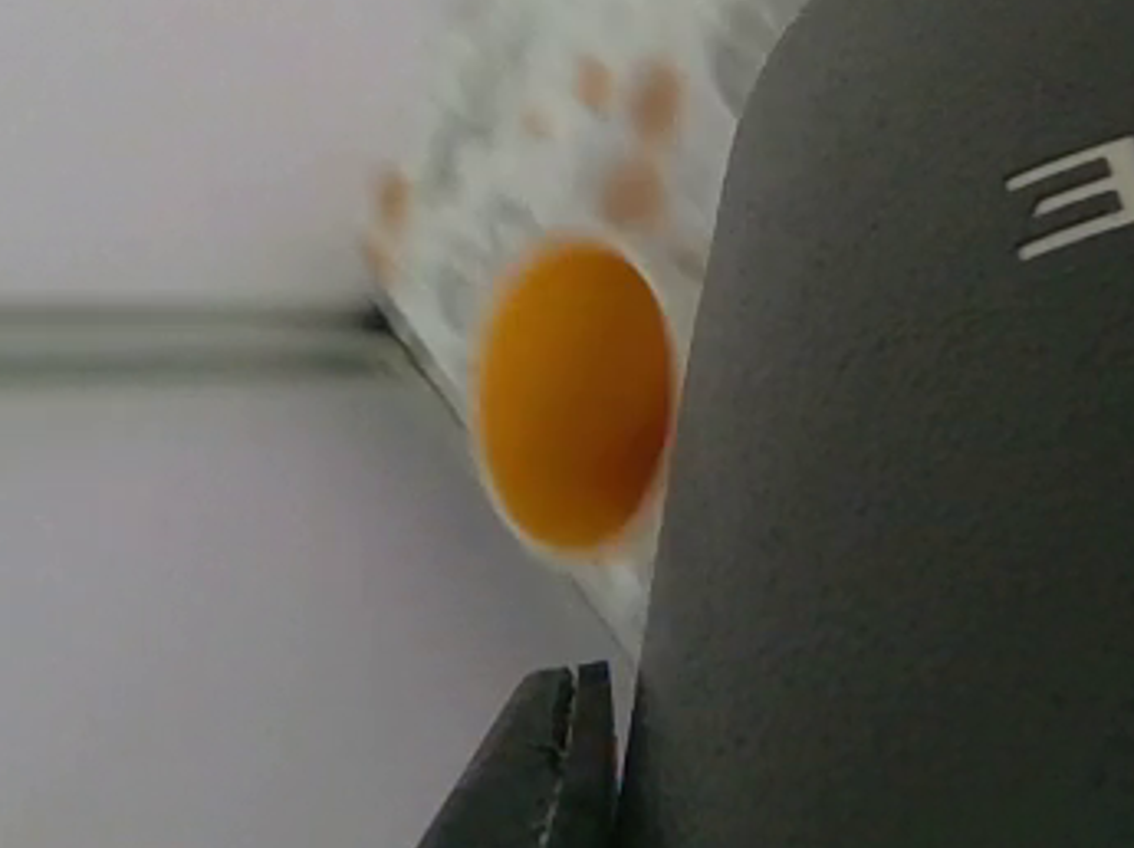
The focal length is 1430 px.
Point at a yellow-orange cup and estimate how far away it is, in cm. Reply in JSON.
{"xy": [576, 343], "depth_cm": 41.2}
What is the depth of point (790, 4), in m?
0.48
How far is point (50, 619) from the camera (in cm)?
48.6
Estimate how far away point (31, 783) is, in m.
0.43
